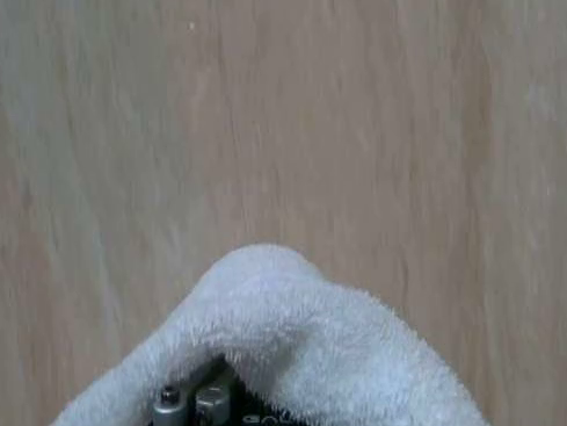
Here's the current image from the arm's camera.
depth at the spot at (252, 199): 26.1 centimetres
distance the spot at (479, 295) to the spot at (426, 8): 15.8 centimetres
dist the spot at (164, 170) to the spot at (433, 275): 20.0 centimetres
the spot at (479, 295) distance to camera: 28.4 centimetres
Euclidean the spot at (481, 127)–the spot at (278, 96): 14.4 centimetres
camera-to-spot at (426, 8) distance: 26.0 centimetres
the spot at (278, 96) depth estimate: 25.5 centimetres
